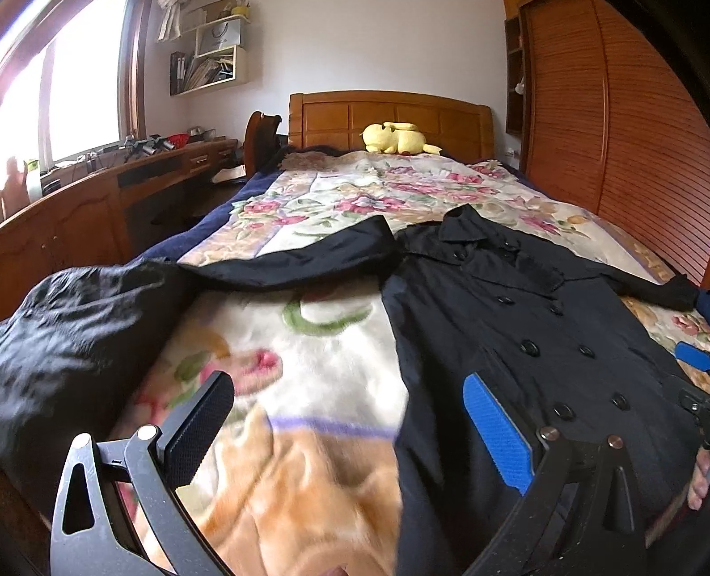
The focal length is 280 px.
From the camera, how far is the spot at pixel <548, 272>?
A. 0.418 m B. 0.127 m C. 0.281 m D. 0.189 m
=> A
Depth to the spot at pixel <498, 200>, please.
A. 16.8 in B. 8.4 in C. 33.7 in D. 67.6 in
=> C
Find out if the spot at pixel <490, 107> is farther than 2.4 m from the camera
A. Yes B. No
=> B
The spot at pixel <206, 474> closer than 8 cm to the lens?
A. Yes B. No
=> B
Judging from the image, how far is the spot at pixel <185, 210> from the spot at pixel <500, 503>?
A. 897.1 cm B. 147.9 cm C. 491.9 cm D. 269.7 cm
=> B
